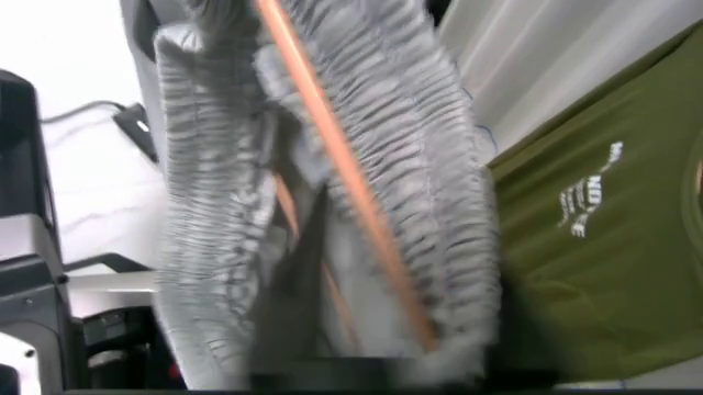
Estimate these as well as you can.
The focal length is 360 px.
camera distance: the point at (505,189) less than the point at (684,79)?
no
camera distance: the point at (533,267) less than the point at (693,137)?
no
camera distance: the point at (617,144) less than the point at (69,58)?
yes
Let me know the depth of the point at (43,239). No need to be exact. Say it as you would aloud.
forty-one centimetres
Using depth, how far is the point at (43,239) from the point at (505,189)? No need to be exact. Say it as you would aloud.
seventy-two centimetres
